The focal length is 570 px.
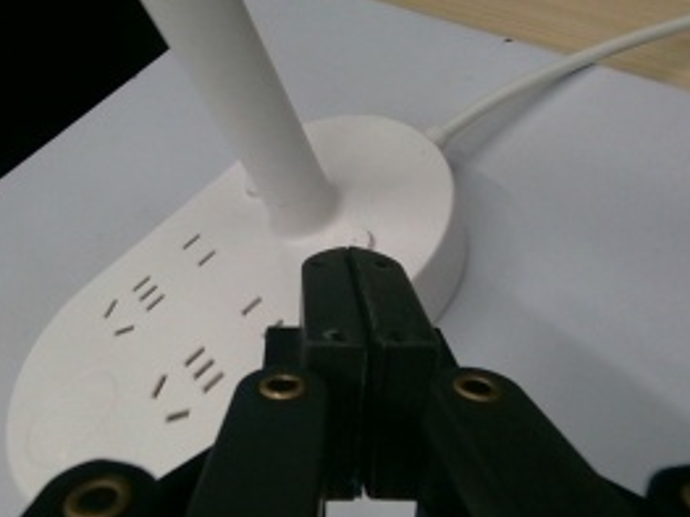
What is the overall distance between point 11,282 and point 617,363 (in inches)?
10.88

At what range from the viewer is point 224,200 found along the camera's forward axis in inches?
8.65

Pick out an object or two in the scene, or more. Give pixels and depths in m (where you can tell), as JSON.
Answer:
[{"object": "upright stem", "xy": [224, 66], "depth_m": 0.144}, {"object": "white cord", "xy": [638, 38]}]

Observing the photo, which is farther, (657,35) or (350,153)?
(657,35)

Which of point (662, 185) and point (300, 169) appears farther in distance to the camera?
point (662, 185)

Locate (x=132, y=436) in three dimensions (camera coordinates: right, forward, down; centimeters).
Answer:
(-6.5, 17.0, 5.5)

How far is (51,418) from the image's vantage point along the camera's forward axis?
18.3 cm

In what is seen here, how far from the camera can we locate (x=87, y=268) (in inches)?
10.64

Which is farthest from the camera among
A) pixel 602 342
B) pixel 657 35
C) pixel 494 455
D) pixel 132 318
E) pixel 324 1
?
pixel 324 1

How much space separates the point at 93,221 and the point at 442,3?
0.237 meters

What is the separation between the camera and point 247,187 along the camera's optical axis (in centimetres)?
21.7

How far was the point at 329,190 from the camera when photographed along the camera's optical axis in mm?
193

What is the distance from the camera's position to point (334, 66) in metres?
0.306

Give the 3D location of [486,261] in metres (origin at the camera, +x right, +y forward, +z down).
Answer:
(0.049, 0.205, 0.001)

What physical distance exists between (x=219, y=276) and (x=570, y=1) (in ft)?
0.796

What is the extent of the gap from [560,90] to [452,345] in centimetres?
12.3

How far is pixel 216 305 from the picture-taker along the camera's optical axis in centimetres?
19.0

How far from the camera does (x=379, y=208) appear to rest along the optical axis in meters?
0.194
